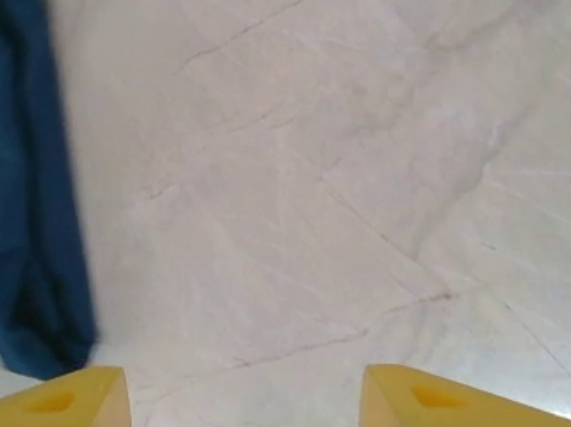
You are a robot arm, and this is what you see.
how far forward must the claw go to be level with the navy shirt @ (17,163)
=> Approximately 0.207 m.
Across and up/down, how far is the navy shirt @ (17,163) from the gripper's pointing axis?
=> Move 0.101 m left and 0.071 m down.
